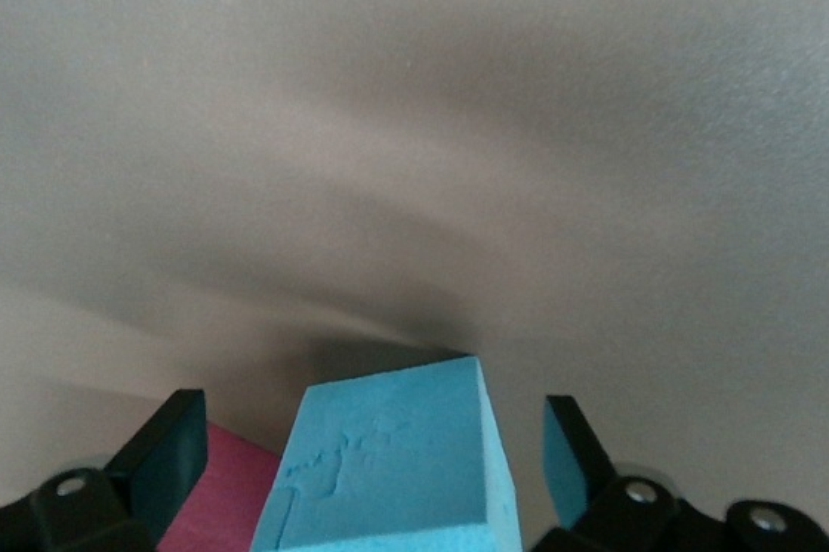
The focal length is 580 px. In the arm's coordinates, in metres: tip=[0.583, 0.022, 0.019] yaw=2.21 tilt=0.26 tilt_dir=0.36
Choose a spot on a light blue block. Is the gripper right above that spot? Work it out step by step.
Light blue block: pixel (393, 471)
Going straight down, the gripper lands at: (375, 424)
Offset right in the picture: about 0.007 m
Offset up in the picture: about -0.003 m
Picture right, in the arm's axes = (cos(yaw), sin(yaw)) = (cos(2.21), sin(2.21)) = (-0.597, 0.803)
Picture up, in the arm's axes = (-sin(yaw), cos(yaw)) = (-0.803, -0.597)
Move = offset right * picture right + offset up * picture up = 0.007 * (-0.597, 0.803) + (-0.003) * (-0.803, -0.597) = (-0.002, 0.007) m
New position = tip + move = (0.583, 0.022) + (-0.002, 0.007) = (0.581, 0.029) m
Length of the move = sqrt((-0.002)^2 + 0.007^2) = 0.007 m
Lined up (within 0.02 m)? 0.007 < 0.02, so yes
